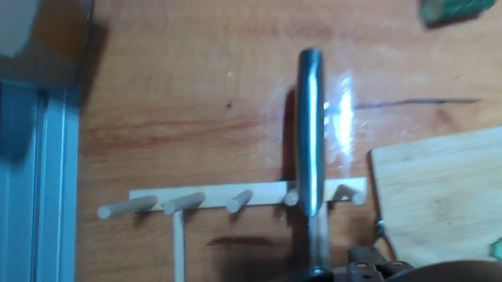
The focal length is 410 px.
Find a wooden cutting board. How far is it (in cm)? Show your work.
Pixel: (460, 180)
Endpoints: (473, 132), (492, 242)
Apparent size = sqrt((492 - 473)^2 + (242 - 132)^2) = 112 px
Real size: about 9.9 cm
Distance = focal length * real size / apparent size = 410 * 9.9 / 112 = 36.2 cm
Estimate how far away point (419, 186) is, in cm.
36.5
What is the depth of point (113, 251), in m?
0.38
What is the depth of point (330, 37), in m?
0.38
